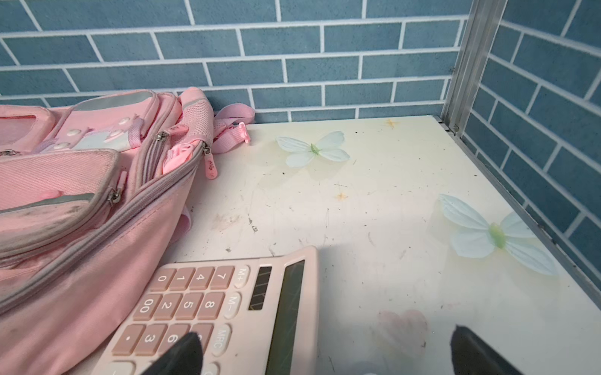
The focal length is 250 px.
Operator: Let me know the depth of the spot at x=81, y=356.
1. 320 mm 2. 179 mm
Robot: 2
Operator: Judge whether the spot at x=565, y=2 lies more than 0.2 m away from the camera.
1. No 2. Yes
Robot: 2
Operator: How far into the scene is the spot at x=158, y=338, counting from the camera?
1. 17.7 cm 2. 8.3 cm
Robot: 1
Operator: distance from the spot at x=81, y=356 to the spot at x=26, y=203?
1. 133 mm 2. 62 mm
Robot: 1
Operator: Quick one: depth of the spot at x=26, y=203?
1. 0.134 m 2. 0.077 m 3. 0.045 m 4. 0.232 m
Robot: 4
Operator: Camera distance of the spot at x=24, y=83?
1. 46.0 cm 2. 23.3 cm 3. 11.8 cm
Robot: 1
